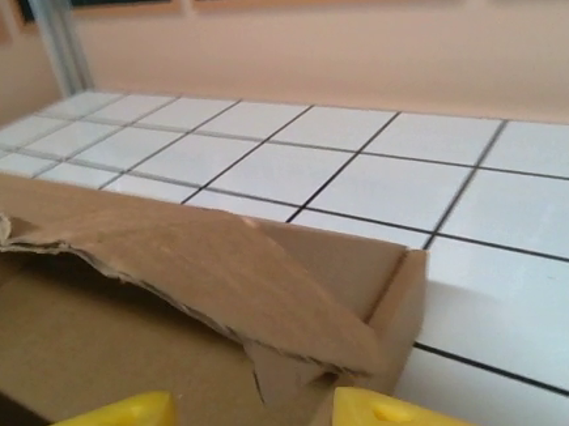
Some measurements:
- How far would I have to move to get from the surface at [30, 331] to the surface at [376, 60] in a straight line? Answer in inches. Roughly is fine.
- It comes to 17 inches.
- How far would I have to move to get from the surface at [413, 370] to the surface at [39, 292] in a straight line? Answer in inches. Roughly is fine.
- It comes to 9 inches.
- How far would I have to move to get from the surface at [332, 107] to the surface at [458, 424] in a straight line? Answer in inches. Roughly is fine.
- It comes to 20 inches.
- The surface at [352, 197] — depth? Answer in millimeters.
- About 399 millimeters from the camera.
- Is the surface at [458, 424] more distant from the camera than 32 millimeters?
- yes
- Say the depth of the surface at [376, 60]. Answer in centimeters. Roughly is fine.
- Roughly 56 centimeters from the viewpoint.
